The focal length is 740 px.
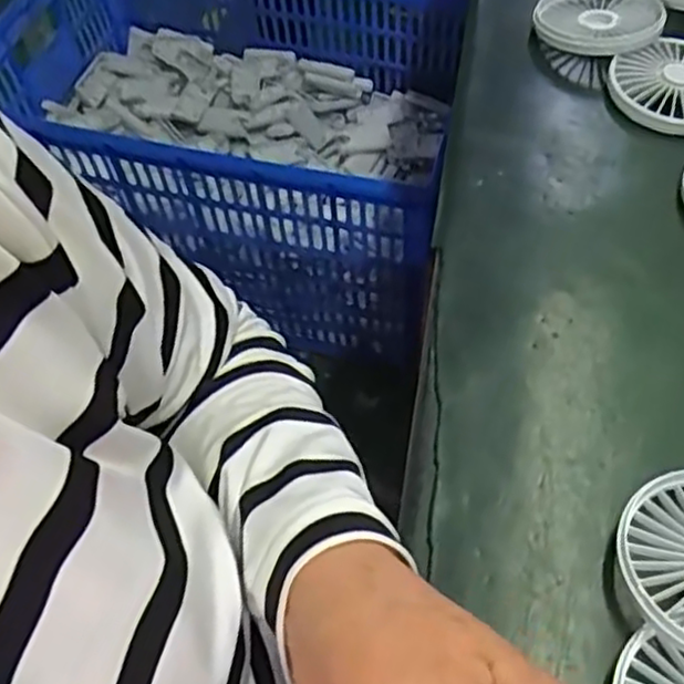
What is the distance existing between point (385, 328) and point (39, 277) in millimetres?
891

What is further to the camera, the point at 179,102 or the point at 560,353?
the point at 179,102

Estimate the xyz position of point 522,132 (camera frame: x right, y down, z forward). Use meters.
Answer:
(0.112, -0.129, 0.449)

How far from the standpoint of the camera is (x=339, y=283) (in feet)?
3.510

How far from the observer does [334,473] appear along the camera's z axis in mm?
270

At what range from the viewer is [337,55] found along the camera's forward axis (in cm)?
118.5

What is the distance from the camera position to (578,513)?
1.022ft

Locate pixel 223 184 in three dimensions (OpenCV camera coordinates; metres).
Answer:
(-0.142, -0.195, 0.970)

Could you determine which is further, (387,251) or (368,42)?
(368,42)

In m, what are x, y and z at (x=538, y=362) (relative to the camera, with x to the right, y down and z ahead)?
(0.099, 0.010, 0.360)

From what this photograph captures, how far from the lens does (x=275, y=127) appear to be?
1.164 meters

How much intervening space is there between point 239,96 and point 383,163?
0.235 m

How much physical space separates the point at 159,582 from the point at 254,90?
1050 mm

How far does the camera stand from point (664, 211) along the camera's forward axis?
0.416 metres

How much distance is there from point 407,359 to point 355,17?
51.2 centimetres

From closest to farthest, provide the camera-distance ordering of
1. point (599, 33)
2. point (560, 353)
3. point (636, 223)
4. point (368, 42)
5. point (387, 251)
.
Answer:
1. point (560, 353)
2. point (636, 223)
3. point (599, 33)
4. point (387, 251)
5. point (368, 42)

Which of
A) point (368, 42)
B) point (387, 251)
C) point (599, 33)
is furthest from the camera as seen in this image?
point (368, 42)

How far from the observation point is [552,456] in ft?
1.070

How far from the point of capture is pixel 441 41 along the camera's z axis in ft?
3.663

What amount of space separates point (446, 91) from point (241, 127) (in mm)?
321

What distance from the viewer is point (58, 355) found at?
0.757 feet

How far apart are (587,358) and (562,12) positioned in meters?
0.284

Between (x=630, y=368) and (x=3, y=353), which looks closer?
(x=3, y=353)
